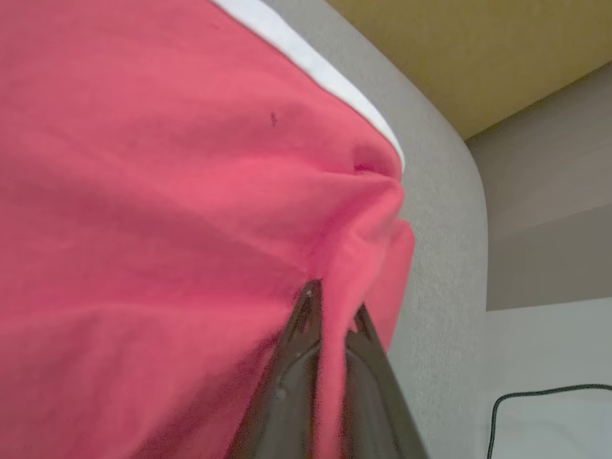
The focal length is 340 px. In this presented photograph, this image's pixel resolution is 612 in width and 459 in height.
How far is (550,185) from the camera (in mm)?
373

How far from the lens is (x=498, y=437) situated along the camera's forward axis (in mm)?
502

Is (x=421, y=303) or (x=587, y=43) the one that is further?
(x=587, y=43)

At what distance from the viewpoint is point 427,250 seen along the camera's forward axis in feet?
0.956

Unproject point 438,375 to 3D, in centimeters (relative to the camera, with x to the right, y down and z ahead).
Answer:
(10.5, 11.6, 25.6)

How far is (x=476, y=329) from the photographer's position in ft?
1.004

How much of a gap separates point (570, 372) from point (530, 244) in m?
0.226

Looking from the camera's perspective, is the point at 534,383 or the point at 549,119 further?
the point at 534,383

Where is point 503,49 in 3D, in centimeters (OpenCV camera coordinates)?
(21.5, -19.6, 37.4)

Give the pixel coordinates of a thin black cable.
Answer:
[609,388]

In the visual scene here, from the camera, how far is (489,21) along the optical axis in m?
0.352

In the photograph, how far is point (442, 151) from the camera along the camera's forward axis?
376 mm

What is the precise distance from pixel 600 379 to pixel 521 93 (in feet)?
1.321

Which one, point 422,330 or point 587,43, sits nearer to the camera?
point 422,330

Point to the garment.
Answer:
(88, 227)

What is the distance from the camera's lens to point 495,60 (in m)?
0.387

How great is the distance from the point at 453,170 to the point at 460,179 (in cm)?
1.4

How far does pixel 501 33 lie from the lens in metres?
0.360

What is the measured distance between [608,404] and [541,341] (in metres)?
0.124
